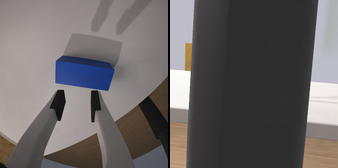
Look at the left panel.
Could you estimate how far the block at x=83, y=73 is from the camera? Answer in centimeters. 13.6 cm.
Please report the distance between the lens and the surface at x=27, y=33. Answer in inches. 5.6 in.
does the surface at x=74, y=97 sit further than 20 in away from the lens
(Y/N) N.
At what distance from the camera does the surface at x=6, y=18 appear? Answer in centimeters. 12.0 cm.
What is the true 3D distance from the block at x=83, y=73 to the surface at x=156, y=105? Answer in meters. 1.716 m.
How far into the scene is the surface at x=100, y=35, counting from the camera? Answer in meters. 0.143 m.
